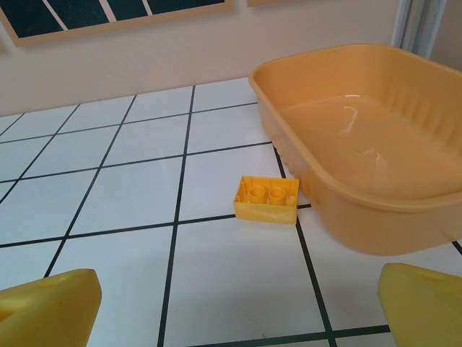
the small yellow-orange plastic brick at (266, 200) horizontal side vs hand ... Right.
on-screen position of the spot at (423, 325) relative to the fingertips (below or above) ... Below.
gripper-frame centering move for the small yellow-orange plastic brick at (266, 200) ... Right: 0.027 metres; down: 0.049 metres.
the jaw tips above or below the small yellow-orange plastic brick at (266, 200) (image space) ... Below.
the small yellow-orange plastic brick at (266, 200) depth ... 0.234 metres.
